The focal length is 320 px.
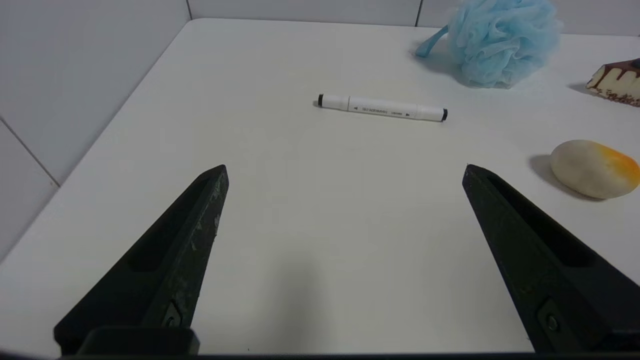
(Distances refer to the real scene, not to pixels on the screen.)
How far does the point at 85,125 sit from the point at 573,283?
40.0 cm

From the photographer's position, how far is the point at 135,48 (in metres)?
0.41

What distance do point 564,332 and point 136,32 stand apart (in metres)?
0.49

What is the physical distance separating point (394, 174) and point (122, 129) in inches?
11.71

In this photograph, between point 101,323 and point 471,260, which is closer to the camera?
point 101,323

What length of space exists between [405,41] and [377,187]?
324mm

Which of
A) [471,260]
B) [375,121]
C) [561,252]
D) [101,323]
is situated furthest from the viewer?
[375,121]

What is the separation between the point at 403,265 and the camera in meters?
0.25

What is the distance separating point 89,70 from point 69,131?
0.07m

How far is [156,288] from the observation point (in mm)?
69

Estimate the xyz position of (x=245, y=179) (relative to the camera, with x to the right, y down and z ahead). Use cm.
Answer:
(-6.9, 0.2, 31.0)

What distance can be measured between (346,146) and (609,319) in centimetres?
28.8

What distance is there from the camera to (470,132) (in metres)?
0.36

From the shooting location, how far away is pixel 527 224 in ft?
0.30

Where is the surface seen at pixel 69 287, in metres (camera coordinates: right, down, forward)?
(-0.183, 0.081, 0.236)

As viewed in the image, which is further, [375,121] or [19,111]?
[375,121]

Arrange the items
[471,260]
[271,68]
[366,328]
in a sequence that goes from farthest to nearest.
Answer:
[271,68], [471,260], [366,328]

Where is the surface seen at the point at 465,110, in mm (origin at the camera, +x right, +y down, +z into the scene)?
(183, -83, 394)

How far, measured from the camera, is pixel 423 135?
1.177 feet

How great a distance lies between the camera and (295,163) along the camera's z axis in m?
0.32

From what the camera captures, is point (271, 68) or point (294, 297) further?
point (271, 68)

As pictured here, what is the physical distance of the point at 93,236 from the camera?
0.871ft

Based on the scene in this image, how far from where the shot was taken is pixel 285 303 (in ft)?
0.76
